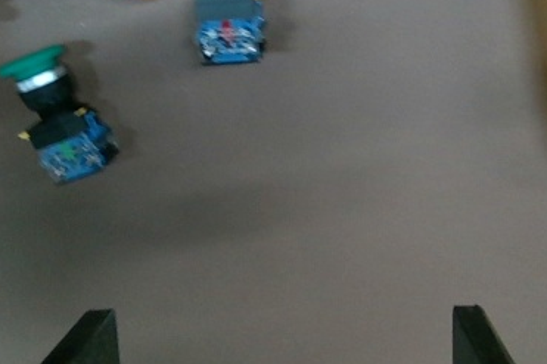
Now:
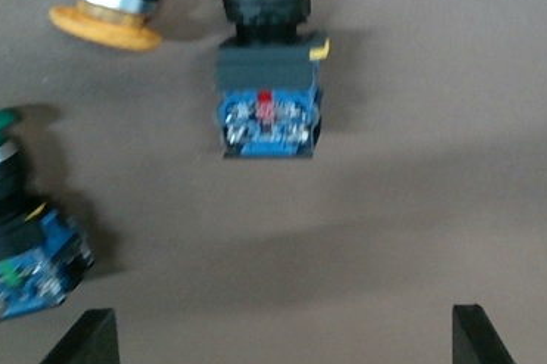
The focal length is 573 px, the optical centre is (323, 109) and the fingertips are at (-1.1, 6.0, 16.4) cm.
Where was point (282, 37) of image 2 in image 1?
out of view
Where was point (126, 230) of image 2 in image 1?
[141, 125]
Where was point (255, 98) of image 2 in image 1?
[220, 25]
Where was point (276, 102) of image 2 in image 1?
[233, 27]
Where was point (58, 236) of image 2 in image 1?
[96, 129]
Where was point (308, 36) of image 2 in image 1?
out of view
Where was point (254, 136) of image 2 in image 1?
[221, 50]
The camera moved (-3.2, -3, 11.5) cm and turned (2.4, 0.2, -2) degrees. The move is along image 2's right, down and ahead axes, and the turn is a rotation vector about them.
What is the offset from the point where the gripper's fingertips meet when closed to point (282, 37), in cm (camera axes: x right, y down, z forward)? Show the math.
Match in image 1: out of view, so can't triangulate
Depth ≈ 19.5 cm
Right of the camera = (x - centre x) × depth / focal length = (282 - 323) × 19.5 / 573 = -1.4 cm
Down from the camera = (y - centre y) × depth / focal length = (37 - 109) × 19.5 / 573 = -2.5 cm
From the fingertips = (right, down, depth) - fingertips = (-1.4, -2.5, 19.5) - (-1.1, 6.0, 16.4) = (-0.3, -8.5, 3.1) cm
Is that point where the fingertips would close? no
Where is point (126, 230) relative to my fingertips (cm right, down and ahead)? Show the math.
Match in image 1: (141, 125)
Lens distortion: small
With the camera's turn undone = (141, 125) rotated by (-2.4, -0.2, 2) degrees = (138, 143)
Disparity in y = 143 - 230 = -87 px
Pixels from centre = 143 - 109 = 34 px
Depth = (focal length × move down - pixels from centre × move ahead) / disparity = (573 × (-3) - 34 × 11.5) / (-87) = (-1719 - 391) / (-87) = -2110 / (-87) = 24.3 cm
Right of the camera = (x - centre x) × depth / focal length = (126 - 323) × 24.3 / 573 = -8.4 cm
Down from the camera = (y - centre y) × depth / focal length = (230 - 109) × 24.3 / 573 = 5.1 cm
From the fingertips = (right, down, depth) - fingertips = (-8.4, 5.1, 24.3) - (-1.1, 6.0, 16.4) = (-7.3, -0.9, 7.9) cm
Is that point where the fingertips would close? no
